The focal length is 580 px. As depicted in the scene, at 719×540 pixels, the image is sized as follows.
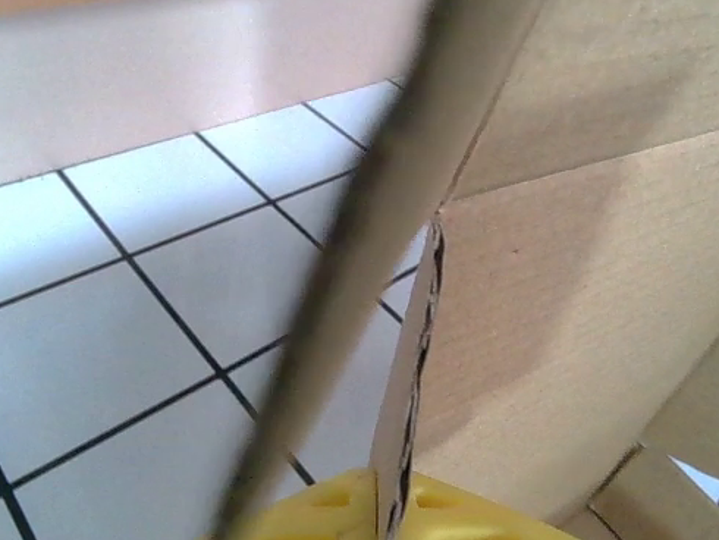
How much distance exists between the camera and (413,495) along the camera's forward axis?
8.0 centimetres

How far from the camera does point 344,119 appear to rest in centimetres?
47.8

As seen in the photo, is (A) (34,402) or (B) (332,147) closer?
(A) (34,402)

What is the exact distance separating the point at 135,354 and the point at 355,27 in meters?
0.33

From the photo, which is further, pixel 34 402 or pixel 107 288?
pixel 107 288

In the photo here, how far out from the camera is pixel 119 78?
37.3 cm

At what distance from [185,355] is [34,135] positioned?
0.593ft

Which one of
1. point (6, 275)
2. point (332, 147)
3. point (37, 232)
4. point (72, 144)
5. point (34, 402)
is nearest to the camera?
point (34, 402)

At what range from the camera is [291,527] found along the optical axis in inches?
2.81

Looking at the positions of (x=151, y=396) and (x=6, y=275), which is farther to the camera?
(x=6, y=275)

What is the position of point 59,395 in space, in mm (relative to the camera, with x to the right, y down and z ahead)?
(-137, 58, 264)

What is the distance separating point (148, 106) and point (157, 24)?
0.05 m

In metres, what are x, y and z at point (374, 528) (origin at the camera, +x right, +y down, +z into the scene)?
(0.002, 0.032, 0.071)

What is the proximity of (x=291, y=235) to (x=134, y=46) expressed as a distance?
0.504 ft

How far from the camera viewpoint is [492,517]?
7.4 centimetres

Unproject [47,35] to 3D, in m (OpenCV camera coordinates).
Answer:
(-0.175, -0.132, 0.331)

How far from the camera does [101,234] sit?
344 mm

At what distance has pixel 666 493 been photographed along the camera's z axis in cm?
22.0

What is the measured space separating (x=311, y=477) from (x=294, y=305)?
10.3 centimetres

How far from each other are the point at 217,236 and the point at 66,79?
12.9 cm

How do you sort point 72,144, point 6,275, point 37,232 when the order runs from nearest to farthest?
point 6,275
point 37,232
point 72,144

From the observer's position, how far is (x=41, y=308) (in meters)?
0.30

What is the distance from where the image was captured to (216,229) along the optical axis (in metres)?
0.36
